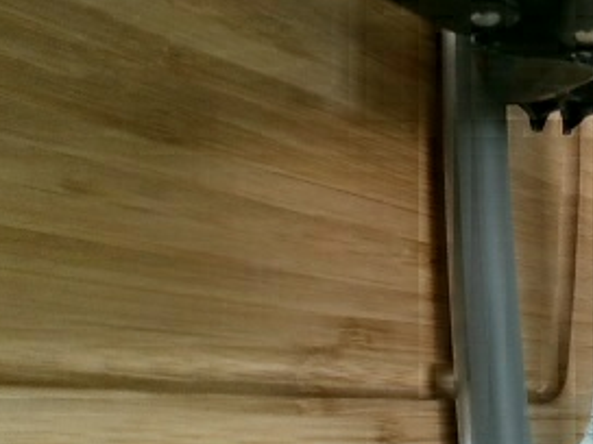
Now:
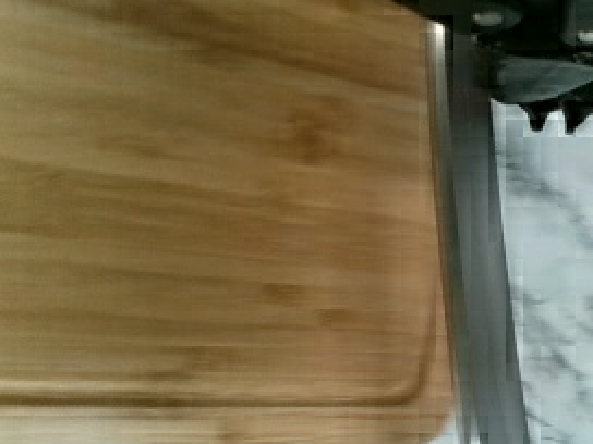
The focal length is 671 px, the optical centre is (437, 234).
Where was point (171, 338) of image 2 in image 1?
[319, 303]
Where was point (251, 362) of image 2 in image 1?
[405, 341]
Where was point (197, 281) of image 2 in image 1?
[347, 229]
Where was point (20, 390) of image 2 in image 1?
[131, 368]
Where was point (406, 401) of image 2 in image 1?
[551, 399]
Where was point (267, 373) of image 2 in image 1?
[420, 357]
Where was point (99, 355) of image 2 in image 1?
[235, 322]
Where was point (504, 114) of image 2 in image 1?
out of view
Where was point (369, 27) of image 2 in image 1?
out of view
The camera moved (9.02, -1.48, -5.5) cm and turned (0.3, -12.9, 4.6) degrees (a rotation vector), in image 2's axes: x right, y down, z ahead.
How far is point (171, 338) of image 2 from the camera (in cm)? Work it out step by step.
Match in image 1: (319, 303)
Lens distortion: small
With the camera's turn undone = (319, 303) rotated by (-0.3, 12.9, -4.6) degrees = (477, 309)
Disparity in x = 477 - 171 = 306 px
Pixels from centre = 477 - 437 = 40 px
Depth = (focal length · move right - pixels from centre · move ahead) / disparity = (671 · 9.02 - 40 · (-5.5)) / 306 = (6052.42 - (-220)) / 306 = 6272.42 / 306 = 20.5 cm
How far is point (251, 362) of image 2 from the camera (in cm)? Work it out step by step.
Match in image 1: (405, 341)
Lens distortion: small
With the camera's turn undone = (405, 341) rotated by (-0.3, 12.9, -4.6) degrees = (566, 342)
Disparity in x = 566 - 251 = 315 px
Pixels from centre = 566 - 437 = 129 px
Depth = (focal length · move right - pixels from centre · move ahead) / disparity = (671 · 9.02 - 129 · (-5.5)) / 315 = (6052.42 - (-709.5)) / 315 = 6761.92 / 315 = 21.5 cm
